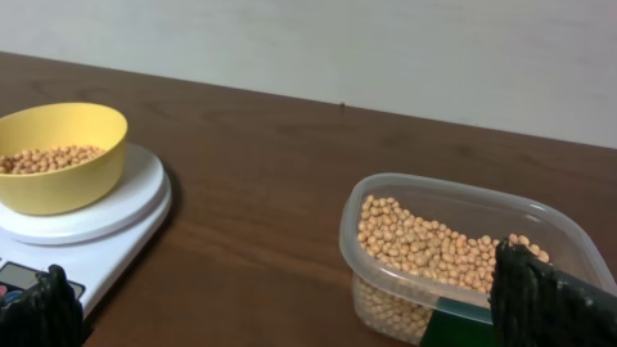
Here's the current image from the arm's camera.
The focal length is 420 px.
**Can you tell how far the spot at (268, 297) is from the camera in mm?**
roughly 314 millimeters

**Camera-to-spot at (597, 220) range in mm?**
roughly 443 millimeters

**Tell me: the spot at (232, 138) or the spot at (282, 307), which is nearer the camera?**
the spot at (282, 307)

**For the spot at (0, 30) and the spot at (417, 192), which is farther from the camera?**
the spot at (0, 30)

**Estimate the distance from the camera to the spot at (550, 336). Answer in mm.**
roughly 84 millimeters

